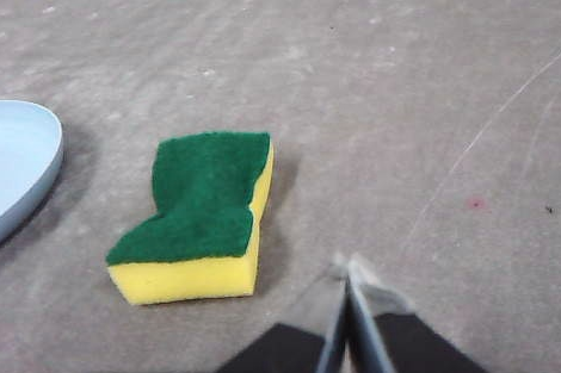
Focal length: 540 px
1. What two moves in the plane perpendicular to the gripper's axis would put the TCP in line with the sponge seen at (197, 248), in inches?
2.7 in to the left, 2.0 in down
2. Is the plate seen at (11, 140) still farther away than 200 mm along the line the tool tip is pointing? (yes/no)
yes
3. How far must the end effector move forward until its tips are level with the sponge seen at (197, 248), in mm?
roughly 101 mm
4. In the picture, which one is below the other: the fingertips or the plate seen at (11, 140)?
the fingertips
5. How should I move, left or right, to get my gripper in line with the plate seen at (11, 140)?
left
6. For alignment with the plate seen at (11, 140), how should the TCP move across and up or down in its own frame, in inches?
9.7 in to the left, 2.0 in down
